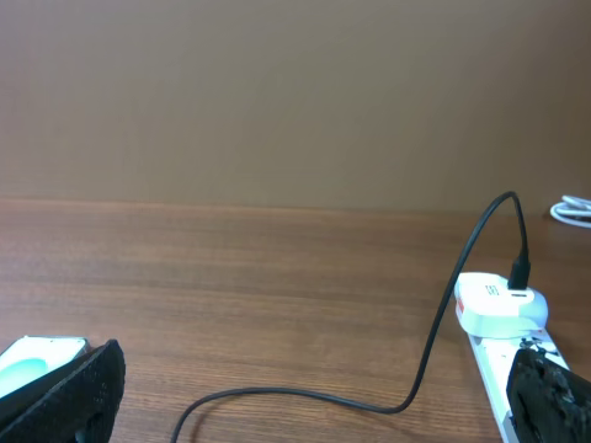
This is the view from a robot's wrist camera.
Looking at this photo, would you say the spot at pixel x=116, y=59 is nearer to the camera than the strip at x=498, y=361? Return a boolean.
false

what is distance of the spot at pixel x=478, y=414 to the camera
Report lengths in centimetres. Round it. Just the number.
29

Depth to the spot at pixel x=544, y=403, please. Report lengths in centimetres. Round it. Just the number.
8

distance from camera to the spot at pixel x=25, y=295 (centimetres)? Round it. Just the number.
45

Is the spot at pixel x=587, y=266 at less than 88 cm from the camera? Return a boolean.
true

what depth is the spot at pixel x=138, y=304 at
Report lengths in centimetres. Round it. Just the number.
43

